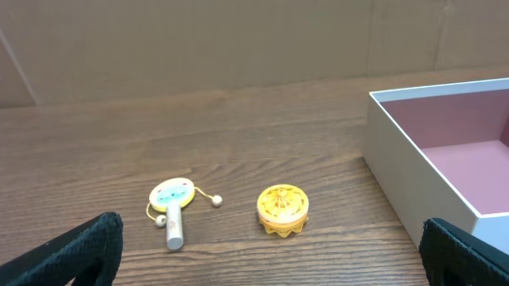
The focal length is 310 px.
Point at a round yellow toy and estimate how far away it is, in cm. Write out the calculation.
Pixel: (282, 204)
Opposite edges: (282, 184), (282, 236)
Size in pixels = 236 − 184 = 52 px
Actual size ≈ 5.3 cm
Distance = focal length × actual size ÷ size in pixels = 310 × 5.3 ÷ 52 = 31.6 cm
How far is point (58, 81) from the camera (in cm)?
58.9
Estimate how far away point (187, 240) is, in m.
0.30
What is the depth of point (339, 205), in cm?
32.8
